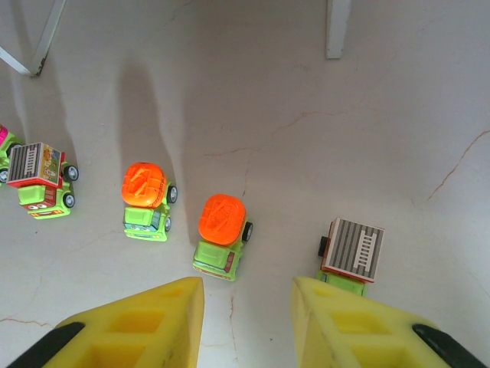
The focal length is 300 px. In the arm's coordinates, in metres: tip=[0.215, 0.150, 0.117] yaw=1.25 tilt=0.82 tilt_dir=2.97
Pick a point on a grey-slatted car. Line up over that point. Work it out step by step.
Grey-slatted car: at (351, 257)
Spot straight below the gripper: (272, 291)
Offset right in the picture: about 0.045 m
Offset up in the picture: about 0.017 m
Picture right, in the arm's axes = (cos(yaw), sin(yaw)) = (cos(1.25), sin(1.25)) = (0.315, 0.949)
Picture up, in the arm's axes = (-sin(yaw), cos(yaw)) = (-0.949, 0.315)
Move = offset right * picture right + offset up * picture up = 0.045 * (0.315, 0.949) + 0.017 * (-0.949, 0.315) = (-0.002, 0.048) m
New position = tip + move = (0.215, 0.150) + (-0.002, 0.048) = (0.213, 0.198) m
Length of the move = sqrt((-0.002)^2 + 0.048^2) = 0.048 m
Already lined up (within 0.02 m)? 0.048 >= 0.02, so no
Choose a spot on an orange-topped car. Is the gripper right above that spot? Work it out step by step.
Orange-topped car: at (223, 234)
Spot straight below the gripper: (272, 291)
Offset right in the picture: about -0.025 m
Offset up in the picture: about 0.031 m
Picture right, in the arm's axes = (cos(yaw), sin(yaw)) = (cos(1.25), sin(1.25)) = (0.315, 0.949)
Picture up, in the arm's axes = (-sin(yaw), cos(yaw)) = (-0.949, 0.315)
Move = offset right * picture right + offset up * picture up = -0.025 * (0.315, 0.949) + 0.031 * (-0.949, 0.315) = (-0.037, -0.014) m
New position = tip + move = (0.215, 0.150) + (-0.037, -0.014) = (0.178, 0.136) m
Length of the move = sqrt((-0.037)^2 + (-0.014)^2) = 0.040 m
Lined up (within 0.02 m)? 0.040 >= 0.02, so no
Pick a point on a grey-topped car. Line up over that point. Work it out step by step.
Grey-topped car: at (42, 180)
Spot straight below the gripper: (272, 291)
Offset right in the picture: about -0.159 m
Offset up in the picture: about 0.072 m
Picture right, in the arm's axes = (cos(yaw), sin(yaw)) = (cos(1.25), sin(1.25)) = (0.315, 0.949)
Picture up, in the arm's axes = (-sin(yaw), cos(yaw)) = (-0.949, 0.315)
Move = offset right * picture right + offset up * picture up = -0.159 * (0.315, 0.949) + 0.072 * (-0.949, 0.315) = (-0.118, -0.128) m
New position = tip + move = (0.215, 0.150) + (-0.118, -0.128) = (0.097, 0.022) m
Length of the move = sqrt((-0.118)^2 + (-0.128)^2) = 0.174 m
Already lined up (within 0.02 m)? 0.174 >= 0.02, so no
